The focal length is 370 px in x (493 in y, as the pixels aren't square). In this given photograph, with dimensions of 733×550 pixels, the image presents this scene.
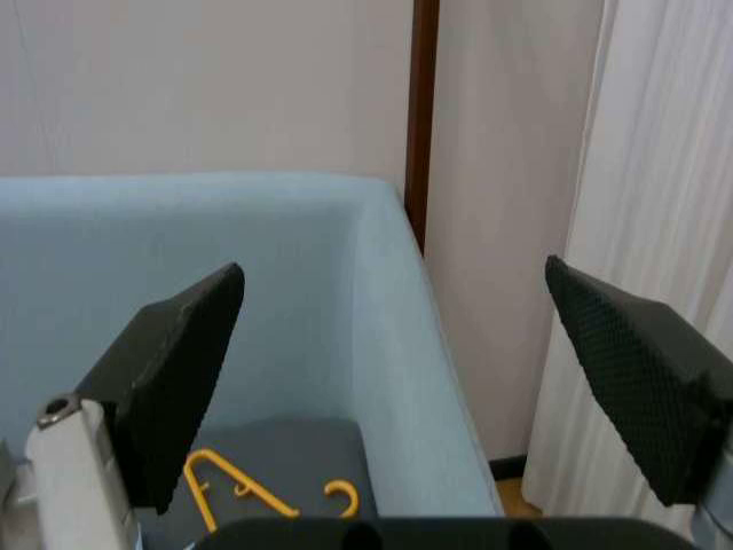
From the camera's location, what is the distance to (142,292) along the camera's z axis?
0.646 m

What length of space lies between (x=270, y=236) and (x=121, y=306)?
10.76 inches

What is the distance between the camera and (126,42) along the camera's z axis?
0.654 meters

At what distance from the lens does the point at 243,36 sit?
679 mm

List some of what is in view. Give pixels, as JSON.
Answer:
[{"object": "hanger", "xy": [246, 486]}]

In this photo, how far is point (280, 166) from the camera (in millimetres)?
750

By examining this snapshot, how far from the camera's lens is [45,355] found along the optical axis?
64.1 cm

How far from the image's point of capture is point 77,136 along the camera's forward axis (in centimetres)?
68.4

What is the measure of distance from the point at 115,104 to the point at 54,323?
0.310 m

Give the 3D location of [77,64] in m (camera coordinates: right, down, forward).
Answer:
(-0.508, -0.283, 0.653)

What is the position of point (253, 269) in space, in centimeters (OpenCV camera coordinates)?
(-19.8, -1.1, 67.3)

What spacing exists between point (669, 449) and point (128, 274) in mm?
726

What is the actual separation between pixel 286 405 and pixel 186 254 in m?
0.293

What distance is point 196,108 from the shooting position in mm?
701

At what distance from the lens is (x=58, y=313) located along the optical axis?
24.70 inches
